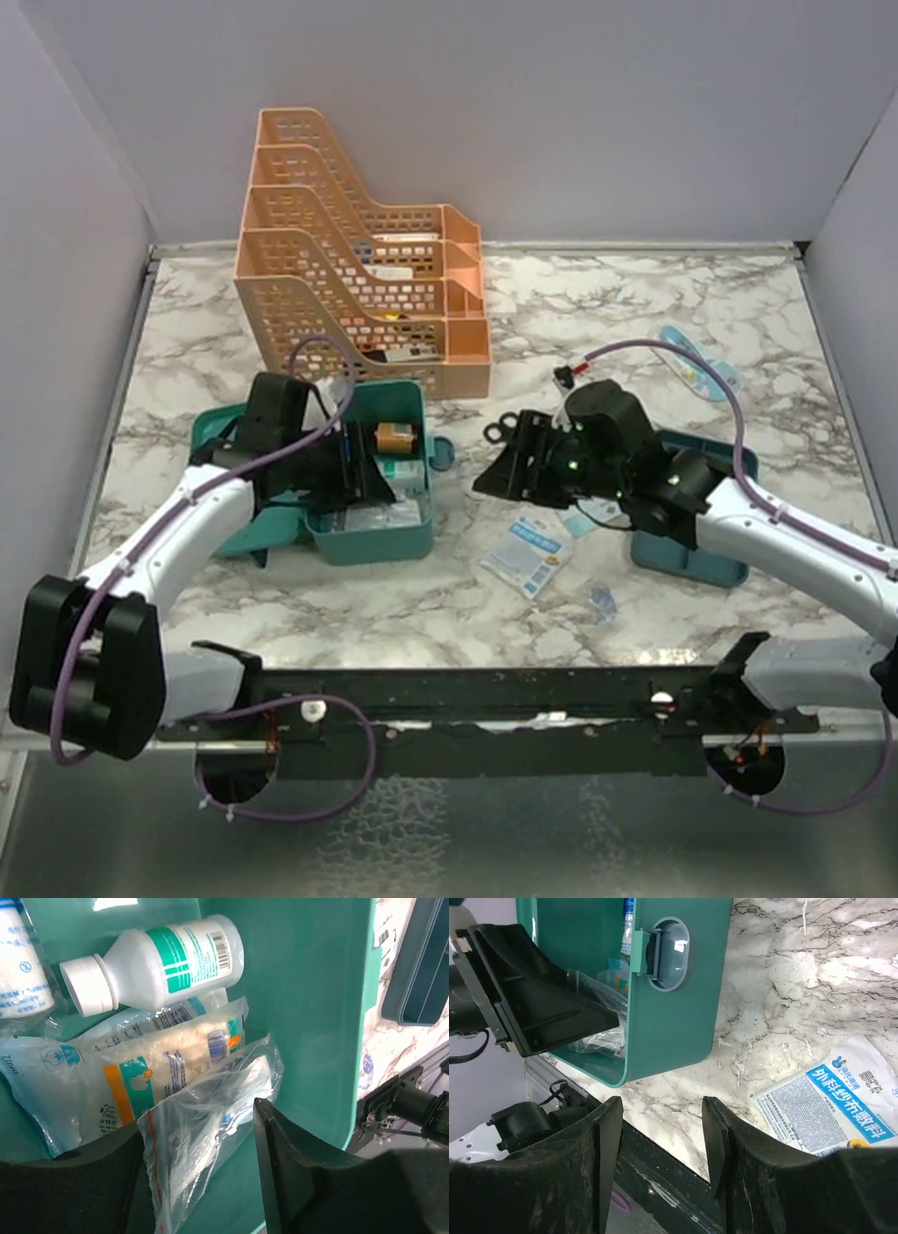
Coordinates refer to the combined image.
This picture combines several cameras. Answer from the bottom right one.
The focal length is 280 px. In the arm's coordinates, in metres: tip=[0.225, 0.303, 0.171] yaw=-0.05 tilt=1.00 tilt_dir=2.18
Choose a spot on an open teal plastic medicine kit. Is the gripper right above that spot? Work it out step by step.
Open teal plastic medicine kit: pixel (673, 1031)
Spot straight below the gripper: (778, 1068)
Gap right in the picture: about -0.059 m
Gap up in the picture: about 0.035 m
Picture right, in the arm's axes = (cos(yaw), sin(yaw)) = (cos(-0.05), sin(-0.05)) = (0.999, -0.050)
Picture up, in the arm's axes = (-sin(yaw), cos(yaw)) = (0.050, 0.999)
Move = gap right * picture right + gap up * picture up = -0.059 * (0.999, -0.050) + 0.035 * (0.050, 0.999) = (-0.057, 0.038) m
Goal = tip + move = (0.225, 0.303) + (-0.057, 0.038) = (0.168, 0.341) m
Length of the move = sqrt((-0.057)^2 + 0.038^2) = 0.069 m
Lined up (within 0.02 m)? 0.069 >= 0.02, so no
